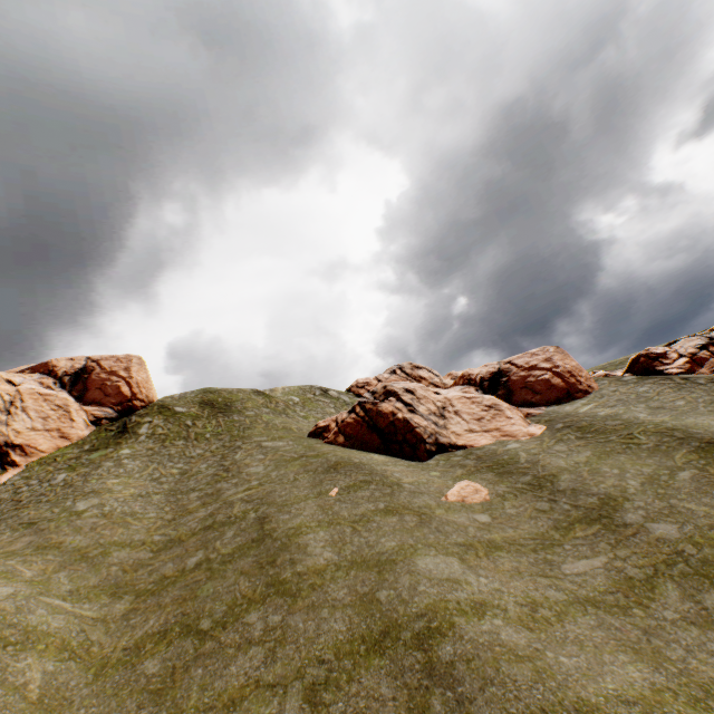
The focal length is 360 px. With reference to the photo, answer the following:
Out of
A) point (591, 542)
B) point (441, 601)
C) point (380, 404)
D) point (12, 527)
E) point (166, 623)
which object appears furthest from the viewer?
point (380, 404)

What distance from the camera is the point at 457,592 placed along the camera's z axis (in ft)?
37.3

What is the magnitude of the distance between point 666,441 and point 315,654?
19842 mm

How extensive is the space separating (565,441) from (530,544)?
10.2 m

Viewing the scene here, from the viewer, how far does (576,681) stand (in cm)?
835

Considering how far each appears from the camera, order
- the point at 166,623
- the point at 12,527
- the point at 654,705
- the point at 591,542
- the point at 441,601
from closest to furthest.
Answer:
the point at 654,705, the point at 441,601, the point at 166,623, the point at 591,542, the point at 12,527

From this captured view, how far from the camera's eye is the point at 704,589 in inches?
423

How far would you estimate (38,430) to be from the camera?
113 ft

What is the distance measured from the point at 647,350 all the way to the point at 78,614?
1772 inches

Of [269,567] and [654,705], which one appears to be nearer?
[654,705]

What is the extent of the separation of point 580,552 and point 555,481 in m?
5.11

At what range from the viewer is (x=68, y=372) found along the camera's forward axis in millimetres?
40719

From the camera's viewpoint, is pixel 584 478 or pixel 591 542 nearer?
pixel 591 542

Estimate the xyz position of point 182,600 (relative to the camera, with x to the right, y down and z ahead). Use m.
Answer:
(-6.57, 9.18, 13.44)

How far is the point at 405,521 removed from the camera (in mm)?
16094

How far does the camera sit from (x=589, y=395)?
1139 inches

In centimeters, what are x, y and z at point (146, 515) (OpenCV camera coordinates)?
(-1231, 930, 2089)

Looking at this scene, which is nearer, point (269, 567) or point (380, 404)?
point (269, 567)

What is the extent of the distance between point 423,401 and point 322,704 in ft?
77.0

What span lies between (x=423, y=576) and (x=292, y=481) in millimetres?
11910

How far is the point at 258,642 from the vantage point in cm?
1086

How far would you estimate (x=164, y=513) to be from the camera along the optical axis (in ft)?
69.8

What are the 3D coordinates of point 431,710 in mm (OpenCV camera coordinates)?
(1706, 8121, 8211)
